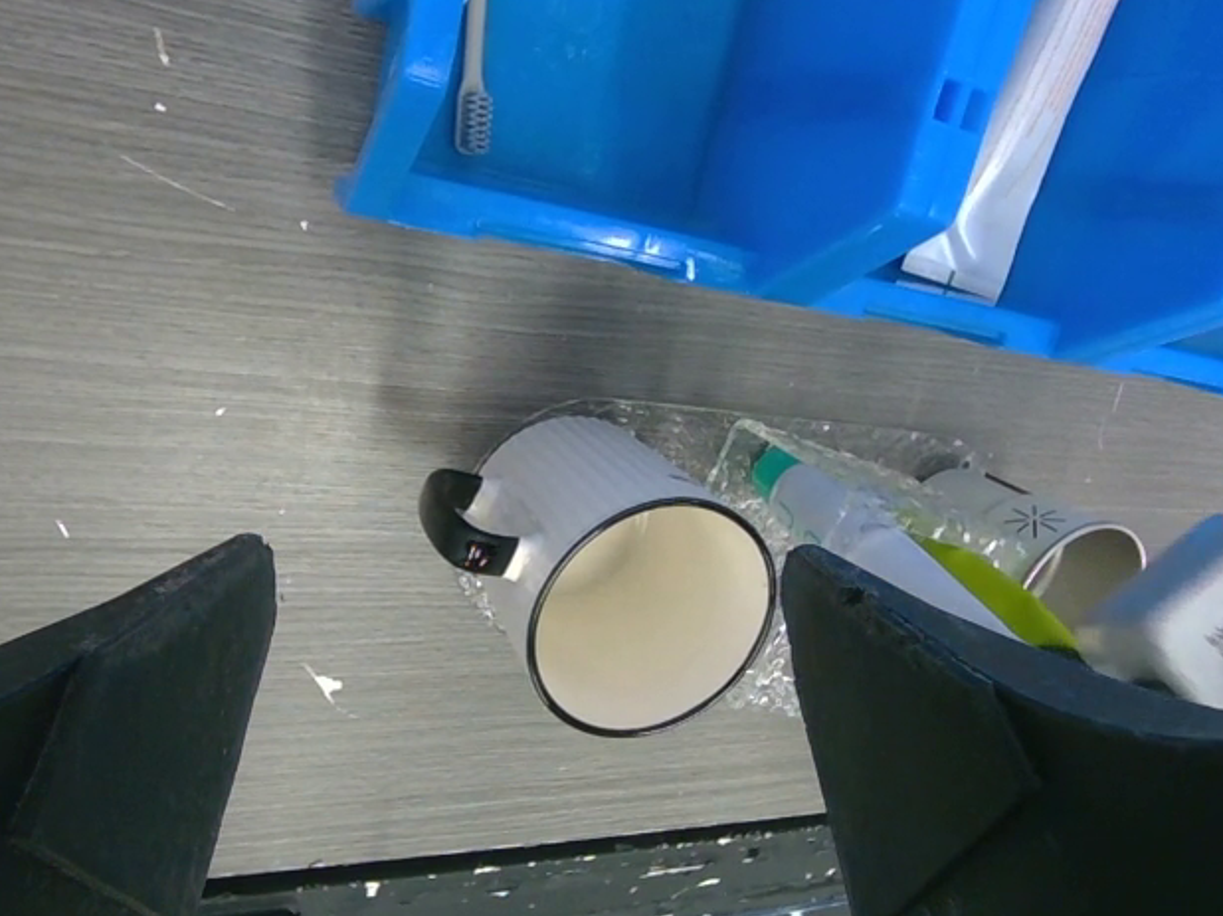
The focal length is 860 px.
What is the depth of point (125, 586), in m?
0.318
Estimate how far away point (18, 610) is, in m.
0.309
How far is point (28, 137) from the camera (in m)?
0.260
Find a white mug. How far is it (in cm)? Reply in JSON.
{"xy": [624, 562], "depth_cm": 36.7}
